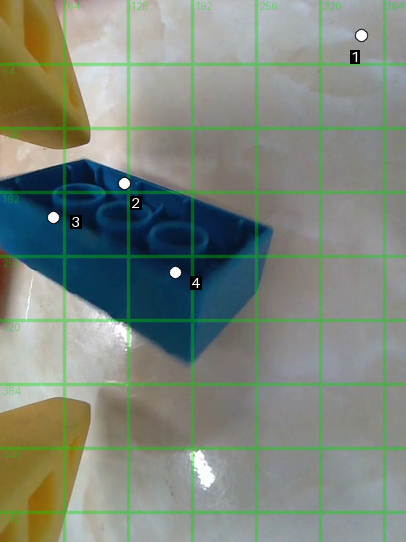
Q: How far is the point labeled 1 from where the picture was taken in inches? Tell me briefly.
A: Estimated at 3.5 inches.
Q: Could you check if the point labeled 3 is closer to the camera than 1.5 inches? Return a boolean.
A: False
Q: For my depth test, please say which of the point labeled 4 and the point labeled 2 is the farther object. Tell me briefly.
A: The point labeled 2 is further.
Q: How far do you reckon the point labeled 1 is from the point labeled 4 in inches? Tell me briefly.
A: It's about 3.3 inches.
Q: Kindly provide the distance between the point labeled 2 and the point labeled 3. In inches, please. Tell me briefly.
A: 0.9 inches
